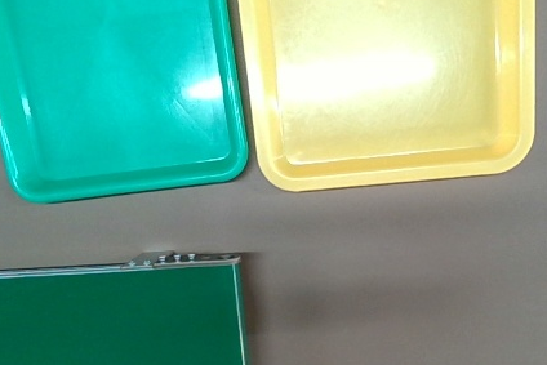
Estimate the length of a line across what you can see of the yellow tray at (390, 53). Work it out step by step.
True size ≈ 26.5 cm
Edge pixels: (247, 67), (533, 67)
Size in pixels = 533 - 247 = 286 px
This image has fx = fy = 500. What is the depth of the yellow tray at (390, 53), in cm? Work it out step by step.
Depth = focal length × true size / size in pixels = 500 × 26.5 / 286 = 46.3 cm
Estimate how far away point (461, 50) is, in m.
0.479
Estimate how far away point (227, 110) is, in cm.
49.7
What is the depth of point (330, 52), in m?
0.487
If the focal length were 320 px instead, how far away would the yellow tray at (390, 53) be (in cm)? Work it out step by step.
Depth = focal length × true size / size in pixels = 320 × 26.5 / 286 = 29.7 cm
